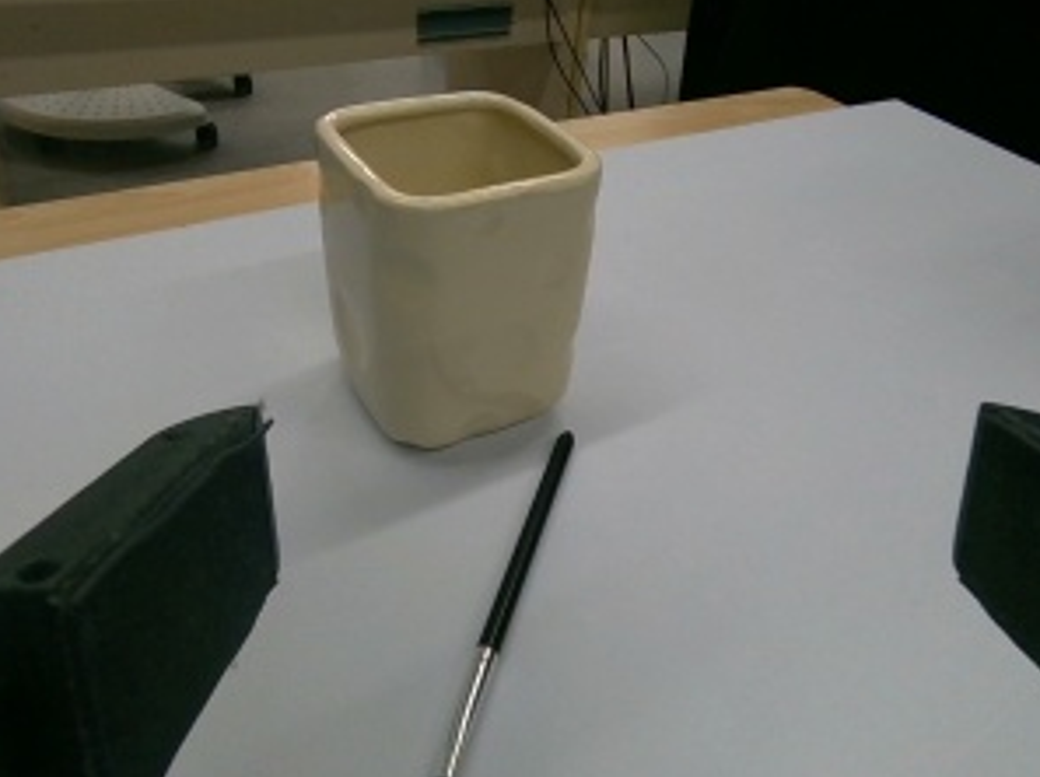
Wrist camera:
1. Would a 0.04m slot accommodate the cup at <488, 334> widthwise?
nope
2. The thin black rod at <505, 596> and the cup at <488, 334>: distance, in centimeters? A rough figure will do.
approx 9cm
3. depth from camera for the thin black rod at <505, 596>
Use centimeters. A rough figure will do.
Estimated at 24cm.
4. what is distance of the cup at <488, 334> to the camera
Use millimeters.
Approximately 262mm.
